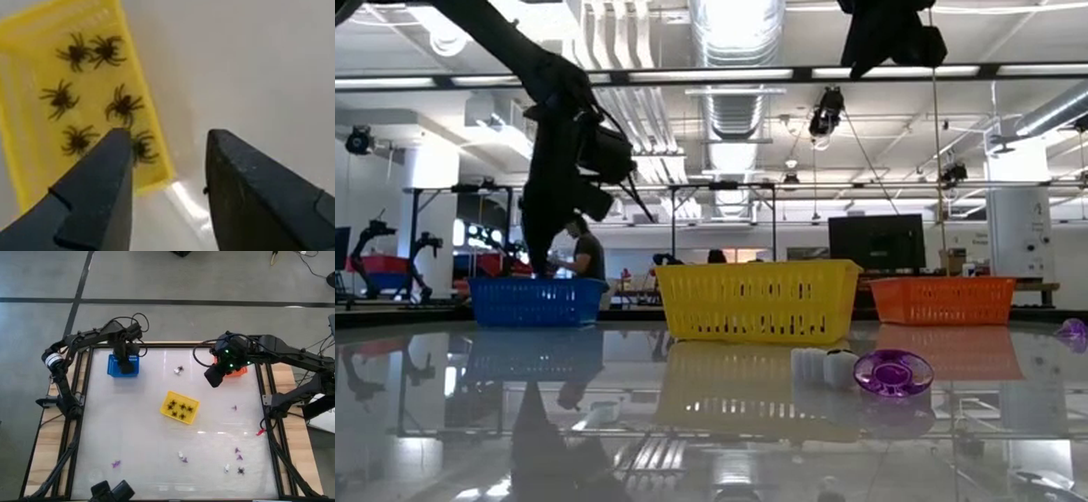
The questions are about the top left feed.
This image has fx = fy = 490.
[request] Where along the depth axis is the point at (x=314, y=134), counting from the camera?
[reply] about 0.357 m
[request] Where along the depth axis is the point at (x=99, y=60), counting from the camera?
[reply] about 0.389 m
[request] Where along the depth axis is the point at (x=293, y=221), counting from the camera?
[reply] about 0.070 m
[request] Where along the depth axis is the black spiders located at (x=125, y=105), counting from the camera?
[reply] about 0.383 m
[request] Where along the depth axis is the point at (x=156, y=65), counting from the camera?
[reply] about 0.384 m
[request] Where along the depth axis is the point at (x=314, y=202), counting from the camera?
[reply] about 0.076 m
